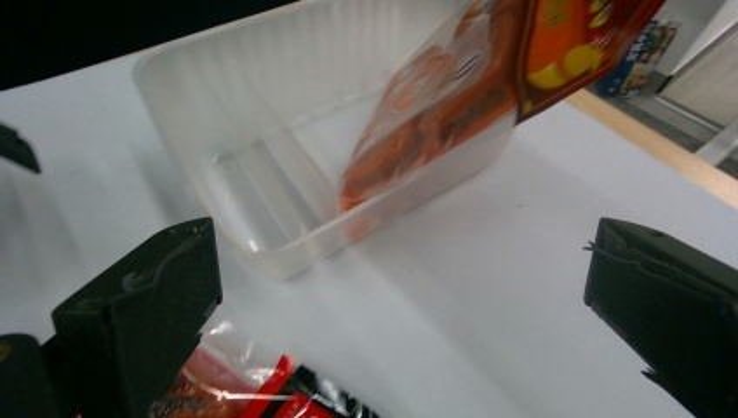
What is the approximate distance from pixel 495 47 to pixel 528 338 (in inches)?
6.39

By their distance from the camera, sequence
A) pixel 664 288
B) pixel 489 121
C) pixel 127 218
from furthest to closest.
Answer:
pixel 127 218 → pixel 489 121 → pixel 664 288

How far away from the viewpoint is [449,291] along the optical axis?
238mm

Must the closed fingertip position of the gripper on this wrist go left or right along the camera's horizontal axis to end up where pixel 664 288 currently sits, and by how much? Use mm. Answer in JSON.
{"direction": "right", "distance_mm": 43}

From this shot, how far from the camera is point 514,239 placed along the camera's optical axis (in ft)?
0.857

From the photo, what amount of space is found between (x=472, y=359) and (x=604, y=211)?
155 mm

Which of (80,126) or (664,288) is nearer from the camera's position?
(664,288)

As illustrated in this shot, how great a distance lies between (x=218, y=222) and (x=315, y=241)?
0.083 meters

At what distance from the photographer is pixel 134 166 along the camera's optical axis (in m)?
0.294

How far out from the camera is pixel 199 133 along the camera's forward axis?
10.69 inches

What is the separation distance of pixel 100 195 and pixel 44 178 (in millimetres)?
51

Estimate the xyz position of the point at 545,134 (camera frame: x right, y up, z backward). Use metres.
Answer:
(0.153, 0.064, -0.323)

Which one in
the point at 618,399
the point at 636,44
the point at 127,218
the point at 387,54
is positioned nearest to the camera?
the point at 618,399

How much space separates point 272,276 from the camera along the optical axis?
0.228m

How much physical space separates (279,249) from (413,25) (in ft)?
0.767

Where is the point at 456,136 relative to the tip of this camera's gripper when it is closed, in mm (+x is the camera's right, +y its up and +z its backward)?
(36, 45, -76)

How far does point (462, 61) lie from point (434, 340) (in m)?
0.159

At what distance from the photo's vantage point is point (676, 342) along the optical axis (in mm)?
65

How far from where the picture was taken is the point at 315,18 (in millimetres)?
274

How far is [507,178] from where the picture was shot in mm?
293

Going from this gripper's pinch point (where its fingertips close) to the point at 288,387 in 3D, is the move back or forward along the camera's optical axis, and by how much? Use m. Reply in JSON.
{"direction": "forward", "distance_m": 0.081}

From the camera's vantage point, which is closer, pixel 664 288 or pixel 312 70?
pixel 664 288

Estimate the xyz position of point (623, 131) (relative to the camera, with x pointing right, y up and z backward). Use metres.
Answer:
(0.243, 0.074, -0.355)

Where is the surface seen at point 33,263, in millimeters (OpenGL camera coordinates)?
(-217, -35, -244)

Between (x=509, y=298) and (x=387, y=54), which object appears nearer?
(x=509, y=298)

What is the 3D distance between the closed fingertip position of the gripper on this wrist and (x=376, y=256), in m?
0.141

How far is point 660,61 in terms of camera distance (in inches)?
50.49
